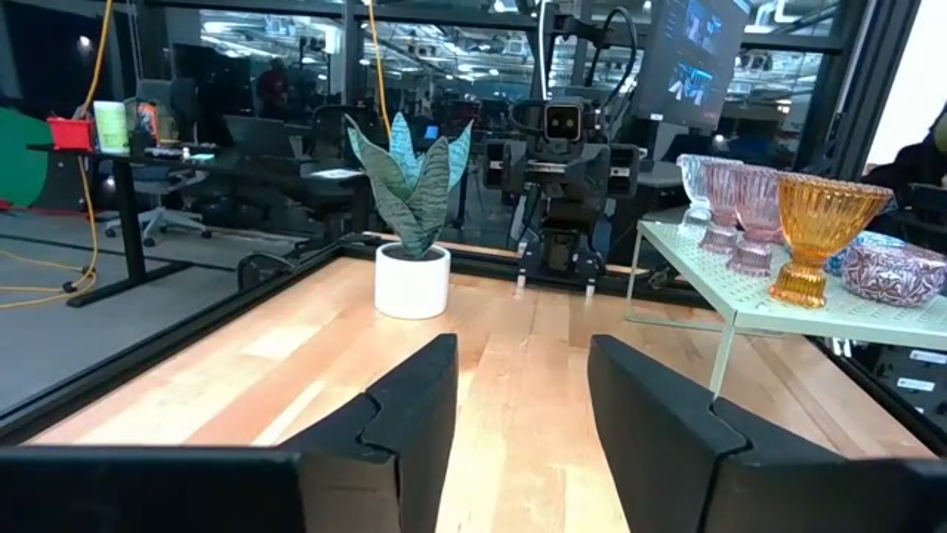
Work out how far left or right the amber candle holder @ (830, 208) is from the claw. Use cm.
For the amber candle holder @ (830, 208): 23.6 cm right.
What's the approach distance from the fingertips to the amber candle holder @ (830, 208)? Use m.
I'd say 0.231 m.
